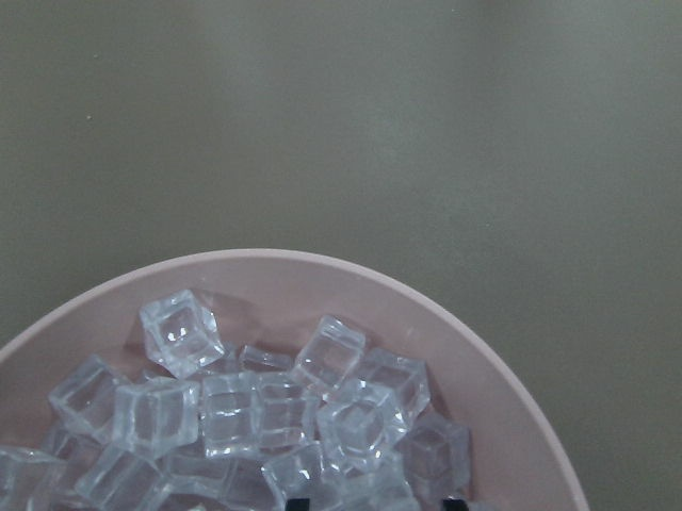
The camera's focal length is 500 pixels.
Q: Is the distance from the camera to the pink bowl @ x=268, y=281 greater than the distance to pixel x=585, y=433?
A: nope
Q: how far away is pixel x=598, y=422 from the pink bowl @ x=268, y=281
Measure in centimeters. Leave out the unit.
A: 18.9
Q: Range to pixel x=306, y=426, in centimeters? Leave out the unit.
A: 18.2
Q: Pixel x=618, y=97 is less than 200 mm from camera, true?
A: nope
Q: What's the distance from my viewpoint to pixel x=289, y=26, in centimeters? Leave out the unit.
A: 37.4
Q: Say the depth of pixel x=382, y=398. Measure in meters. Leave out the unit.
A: 0.175
